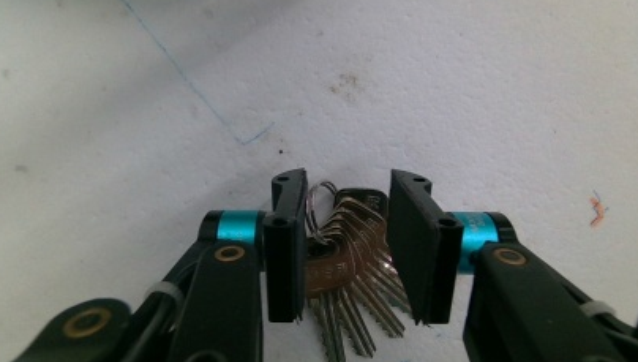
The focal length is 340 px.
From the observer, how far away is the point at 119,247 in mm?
112

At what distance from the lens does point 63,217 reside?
0.359 ft

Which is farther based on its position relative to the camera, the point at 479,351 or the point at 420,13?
the point at 420,13

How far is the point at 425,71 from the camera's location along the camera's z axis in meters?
0.122

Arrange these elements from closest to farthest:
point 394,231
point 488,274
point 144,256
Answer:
point 488,274, point 394,231, point 144,256

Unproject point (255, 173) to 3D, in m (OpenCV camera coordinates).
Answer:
(-0.022, -0.003, 0.116)

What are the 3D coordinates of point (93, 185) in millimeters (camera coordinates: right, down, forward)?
(-73, 2, 110)

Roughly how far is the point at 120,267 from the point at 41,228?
2.8 cm

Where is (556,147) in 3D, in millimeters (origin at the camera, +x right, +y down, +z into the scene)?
(89, -12, 128)

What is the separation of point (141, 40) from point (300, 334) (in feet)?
0.369

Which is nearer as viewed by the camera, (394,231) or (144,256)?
(394,231)

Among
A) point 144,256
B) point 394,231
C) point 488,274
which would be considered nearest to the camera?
point 488,274

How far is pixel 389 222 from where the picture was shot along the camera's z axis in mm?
99

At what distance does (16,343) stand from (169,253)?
0.056 meters

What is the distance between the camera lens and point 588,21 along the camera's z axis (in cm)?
12.8

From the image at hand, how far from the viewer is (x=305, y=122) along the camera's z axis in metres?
0.117

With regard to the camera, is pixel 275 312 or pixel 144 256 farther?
pixel 144 256

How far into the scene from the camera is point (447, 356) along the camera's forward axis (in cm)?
12.6

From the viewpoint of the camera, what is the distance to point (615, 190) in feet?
0.431

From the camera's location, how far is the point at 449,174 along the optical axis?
12.4 centimetres

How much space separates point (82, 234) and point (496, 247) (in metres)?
0.121

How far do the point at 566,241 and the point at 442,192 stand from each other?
2.07 inches

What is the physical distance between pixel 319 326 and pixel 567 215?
0.101 meters
